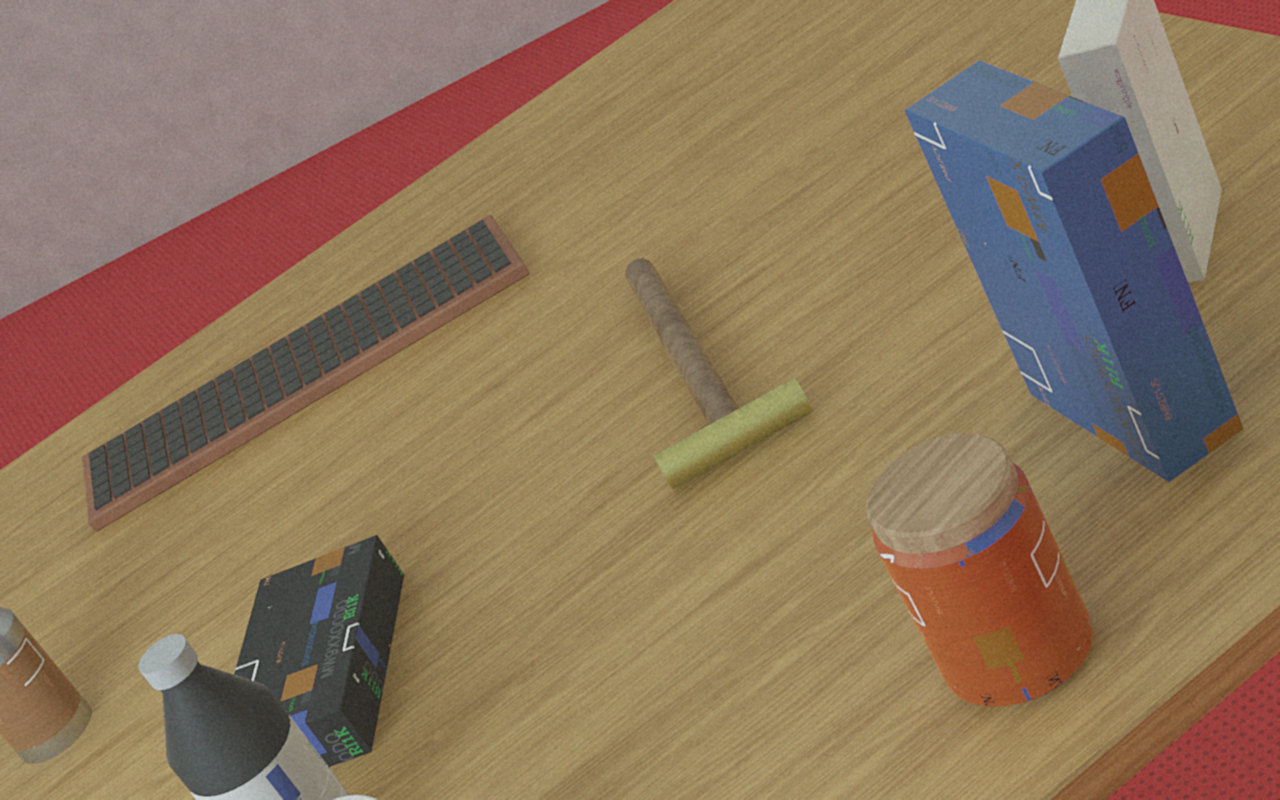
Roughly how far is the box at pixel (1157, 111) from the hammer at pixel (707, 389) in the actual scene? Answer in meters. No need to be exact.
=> 0.4 m
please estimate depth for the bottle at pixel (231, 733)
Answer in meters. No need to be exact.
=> 1.1 m
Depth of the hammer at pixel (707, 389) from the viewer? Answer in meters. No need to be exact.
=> 1.4 m
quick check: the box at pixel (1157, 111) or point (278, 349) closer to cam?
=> the box at pixel (1157, 111)
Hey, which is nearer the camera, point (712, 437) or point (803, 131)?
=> point (712, 437)
